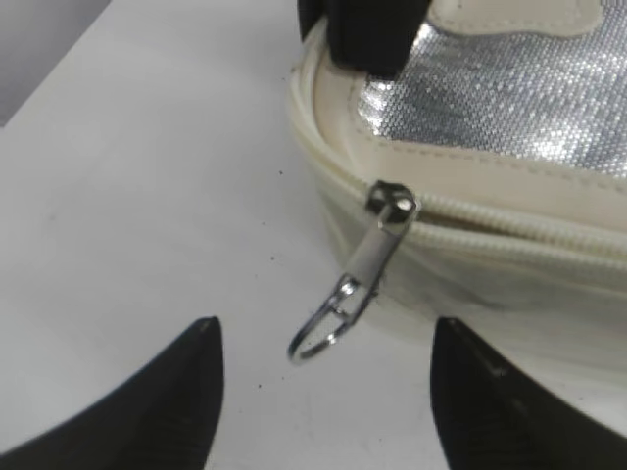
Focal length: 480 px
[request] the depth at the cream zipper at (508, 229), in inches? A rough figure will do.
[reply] 4 inches
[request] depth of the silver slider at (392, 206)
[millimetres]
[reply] 102 millimetres
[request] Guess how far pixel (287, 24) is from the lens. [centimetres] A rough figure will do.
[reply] 34 centimetres
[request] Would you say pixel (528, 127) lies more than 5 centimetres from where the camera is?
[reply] Yes
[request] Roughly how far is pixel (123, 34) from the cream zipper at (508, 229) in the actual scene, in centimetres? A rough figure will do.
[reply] 36 centimetres
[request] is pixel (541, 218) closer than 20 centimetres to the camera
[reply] Yes
